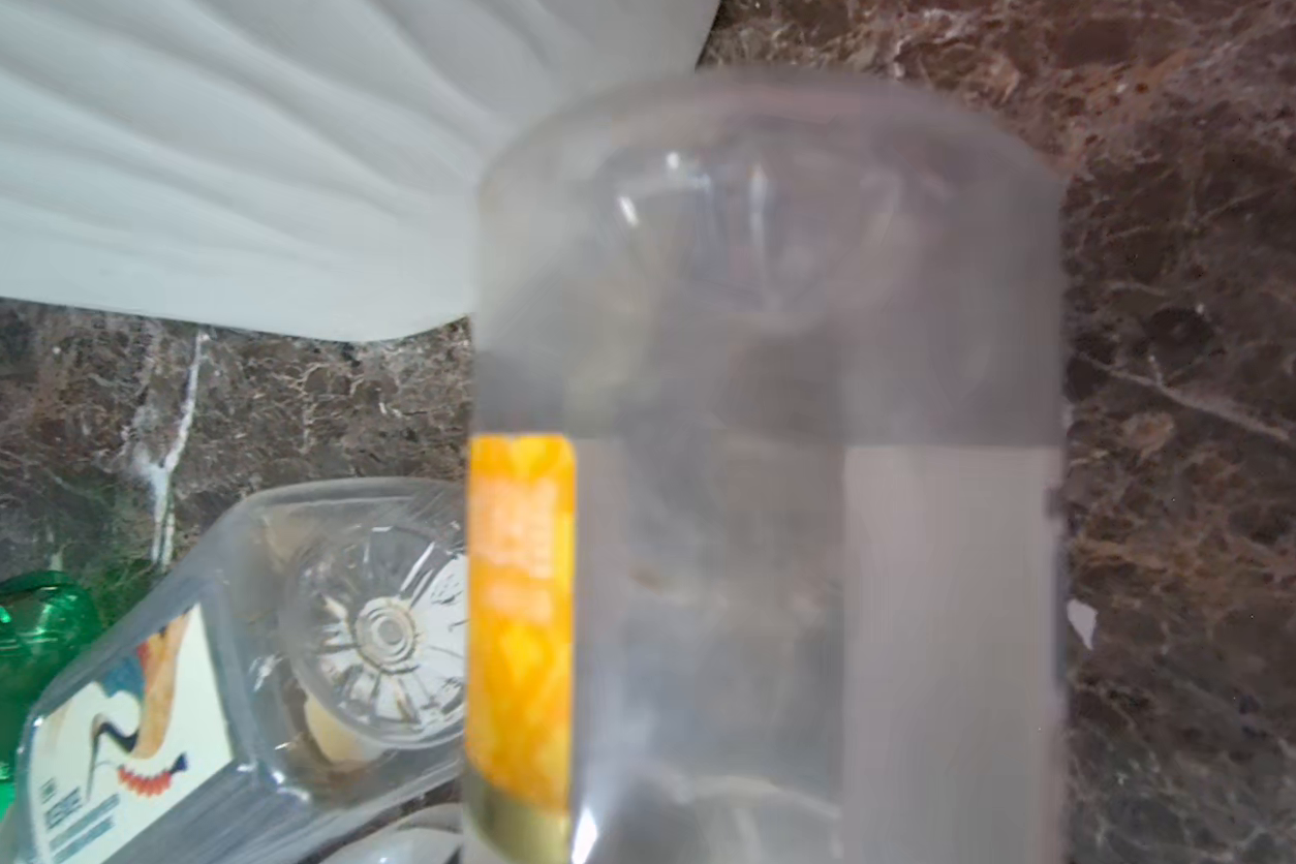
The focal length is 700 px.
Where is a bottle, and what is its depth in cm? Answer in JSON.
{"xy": [260, 715], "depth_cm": 11.2}
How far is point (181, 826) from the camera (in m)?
0.12
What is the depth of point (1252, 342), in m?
0.13
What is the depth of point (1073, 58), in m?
0.14
